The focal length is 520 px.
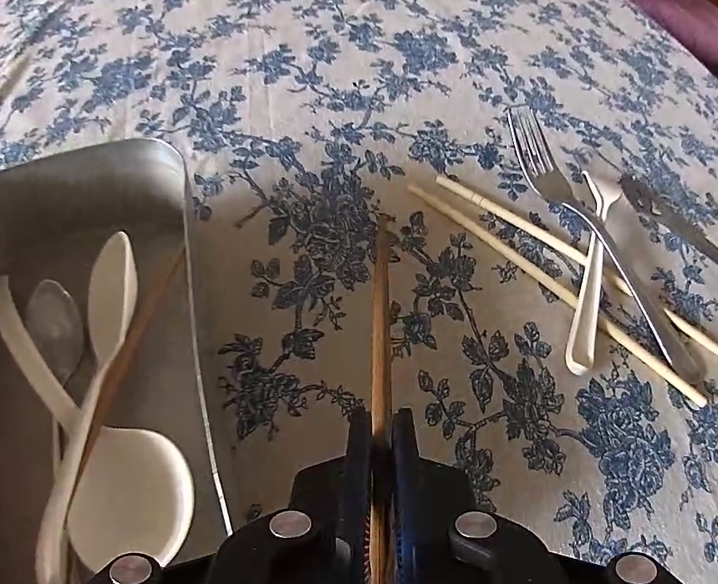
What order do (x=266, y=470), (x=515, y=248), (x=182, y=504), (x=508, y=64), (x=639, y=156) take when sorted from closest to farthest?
(x=182, y=504) → (x=266, y=470) → (x=515, y=248) → (x=639, y=156) → (x=508, y=64)

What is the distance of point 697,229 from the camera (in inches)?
11.27

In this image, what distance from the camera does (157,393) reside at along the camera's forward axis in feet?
0.652

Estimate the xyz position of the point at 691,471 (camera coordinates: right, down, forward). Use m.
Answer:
(0.155, 0.084, 0.194)

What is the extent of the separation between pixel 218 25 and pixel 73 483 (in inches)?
14.26

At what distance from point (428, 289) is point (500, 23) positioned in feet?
1.042

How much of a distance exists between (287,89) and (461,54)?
0.146 metres

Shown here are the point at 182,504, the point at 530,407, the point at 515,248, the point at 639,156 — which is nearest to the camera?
the point at 182,504

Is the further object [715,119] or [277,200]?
[715,119]

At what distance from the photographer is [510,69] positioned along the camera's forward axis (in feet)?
1.202

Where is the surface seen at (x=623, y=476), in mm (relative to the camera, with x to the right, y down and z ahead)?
(114, 81, 193)

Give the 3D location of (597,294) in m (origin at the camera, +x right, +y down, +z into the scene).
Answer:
(0.118, 0.001, 0.236)

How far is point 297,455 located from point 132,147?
14.9 centimetres

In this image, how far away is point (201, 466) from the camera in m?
0.185

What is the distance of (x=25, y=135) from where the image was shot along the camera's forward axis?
285 mm

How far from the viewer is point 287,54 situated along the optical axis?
0.349 m

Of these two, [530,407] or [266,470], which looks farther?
[530,407]

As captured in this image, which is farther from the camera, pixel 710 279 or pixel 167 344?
pixel 710 279

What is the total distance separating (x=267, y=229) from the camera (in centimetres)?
25.3

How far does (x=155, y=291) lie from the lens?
0.715ft

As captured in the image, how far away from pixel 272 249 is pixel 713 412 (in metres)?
0.239

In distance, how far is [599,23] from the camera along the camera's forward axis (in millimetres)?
457

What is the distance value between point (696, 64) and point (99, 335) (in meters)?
0.618
